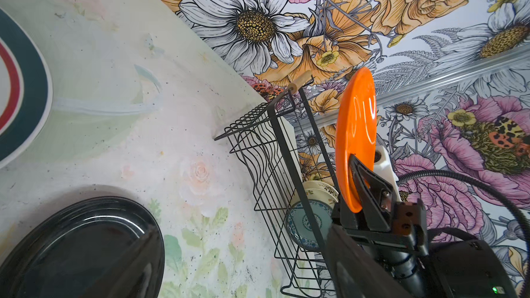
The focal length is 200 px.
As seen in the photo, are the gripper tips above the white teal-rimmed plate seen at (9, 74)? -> no
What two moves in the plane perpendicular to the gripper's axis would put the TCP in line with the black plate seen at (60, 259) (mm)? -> 173 to the left, then 103 down
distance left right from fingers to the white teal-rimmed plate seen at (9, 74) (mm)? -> 212 to the left
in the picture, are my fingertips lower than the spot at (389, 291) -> no
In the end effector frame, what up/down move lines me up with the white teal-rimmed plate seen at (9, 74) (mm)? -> 46 up
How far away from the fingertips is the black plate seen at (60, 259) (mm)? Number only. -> 209
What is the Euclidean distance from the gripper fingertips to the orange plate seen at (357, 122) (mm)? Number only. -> 192
